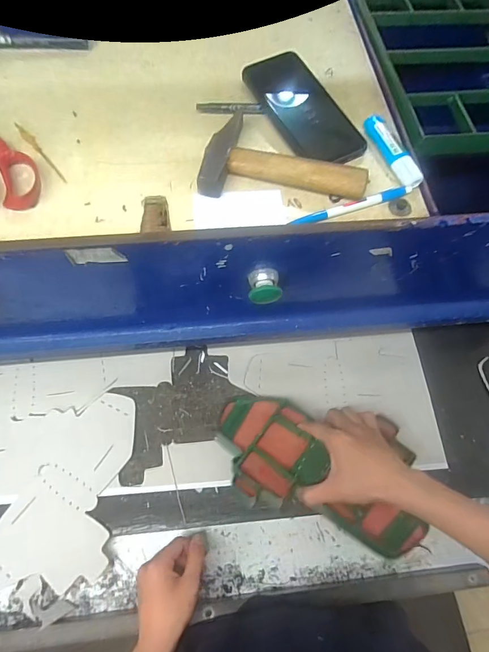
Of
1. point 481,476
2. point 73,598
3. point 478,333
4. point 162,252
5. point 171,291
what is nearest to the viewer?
point 162,252

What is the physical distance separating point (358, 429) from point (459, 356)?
0.309 metres

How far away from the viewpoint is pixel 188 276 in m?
0.420

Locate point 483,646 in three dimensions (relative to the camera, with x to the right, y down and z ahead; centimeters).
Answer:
(84.0, 112.7, 133.0)

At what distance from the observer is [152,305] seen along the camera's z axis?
48.1 centimetres

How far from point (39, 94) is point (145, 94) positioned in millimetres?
124

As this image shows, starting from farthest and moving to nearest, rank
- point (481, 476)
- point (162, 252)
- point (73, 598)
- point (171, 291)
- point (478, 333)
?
1. point (478, 333)
2. point (481, 476)
3. point (73, 598)
4. point (171, 291)
5. point (162, 252)

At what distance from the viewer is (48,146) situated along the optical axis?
0.412 metres

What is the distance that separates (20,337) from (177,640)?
1.381 ft

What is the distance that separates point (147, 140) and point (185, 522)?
20.20 inches

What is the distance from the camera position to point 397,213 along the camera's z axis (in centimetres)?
39.4

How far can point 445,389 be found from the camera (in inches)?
25.74

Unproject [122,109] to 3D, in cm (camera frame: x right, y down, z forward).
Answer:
(-14.3, -25.3, 44.2)

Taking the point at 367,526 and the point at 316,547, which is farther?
the point at 316,547

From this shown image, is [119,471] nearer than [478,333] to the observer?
Yes

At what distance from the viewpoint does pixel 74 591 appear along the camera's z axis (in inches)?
21.01

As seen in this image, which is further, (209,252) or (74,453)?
(74,453)

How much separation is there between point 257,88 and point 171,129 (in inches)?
4.49

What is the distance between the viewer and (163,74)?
469 mm

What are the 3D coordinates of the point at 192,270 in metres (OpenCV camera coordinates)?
(-0.057, -0.060, 0.412)

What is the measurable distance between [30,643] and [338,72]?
0.832 m

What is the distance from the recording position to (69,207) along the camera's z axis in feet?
1.255

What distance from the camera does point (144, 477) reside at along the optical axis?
57.6 centimetres
